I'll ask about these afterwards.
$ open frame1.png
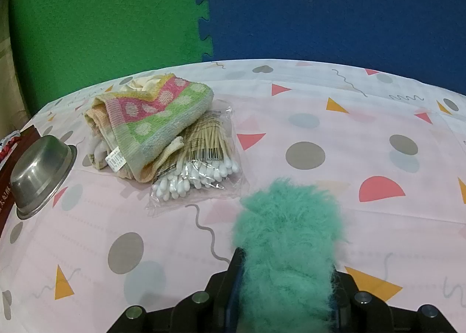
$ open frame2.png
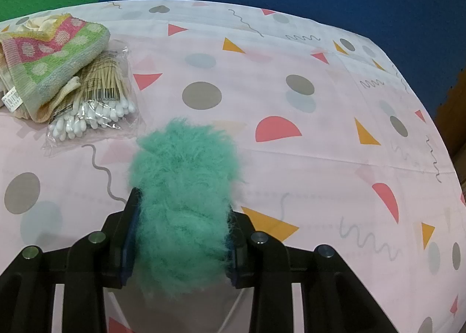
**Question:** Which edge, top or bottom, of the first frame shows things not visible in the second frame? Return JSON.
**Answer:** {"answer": "top"}

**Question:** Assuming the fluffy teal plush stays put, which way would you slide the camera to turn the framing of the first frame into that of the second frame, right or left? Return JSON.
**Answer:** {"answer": "right"}

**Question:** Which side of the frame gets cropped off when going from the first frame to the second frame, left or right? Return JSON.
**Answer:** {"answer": "left"}

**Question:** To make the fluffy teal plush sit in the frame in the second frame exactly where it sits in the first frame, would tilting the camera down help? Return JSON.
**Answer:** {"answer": "no"}

